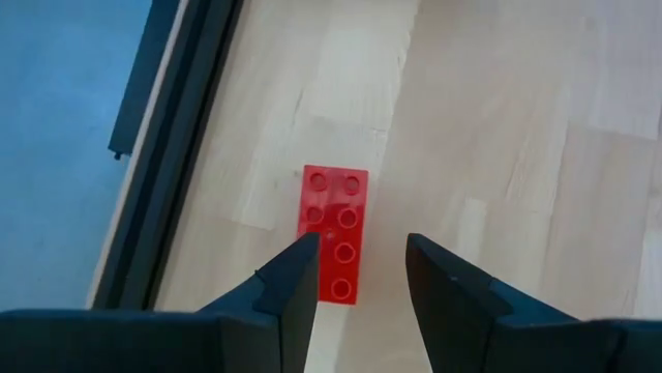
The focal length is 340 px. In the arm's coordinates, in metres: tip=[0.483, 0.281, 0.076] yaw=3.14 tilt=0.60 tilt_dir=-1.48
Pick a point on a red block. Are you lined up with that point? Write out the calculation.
Red block: at (335, 233)
Going straight down, the gripper lands at: (363, 256)
Gap right in the picture ≈ -0.012 m
Gap up in the picture ≈ 0.011 m
Picture right, in the arm's axes = (cos(yaw), sin(yaw)) = (cos(3.14), sin(3.14)) = (-1.000, 0.002)
Picture up, in the arm's axes = (-sin(yaw), cos(yaw)) = (-0.002, -1.000)
Move = gap right * picture right + gap up * picture up = -0.012 * (-1.000, 0.002) + 0.011 * (-0.002, -1.000) = (0.012, -0.011) m
Target = tip + move = (0.483, 0.281) + (0.012, -0.011) = (0.495, 0.270) m
Length of the move = sqrt(0.012^2 + (-0.011)^2) = 0.016 m
Lined up (within 0.02 m)? 0.016 < 0.02, so yes
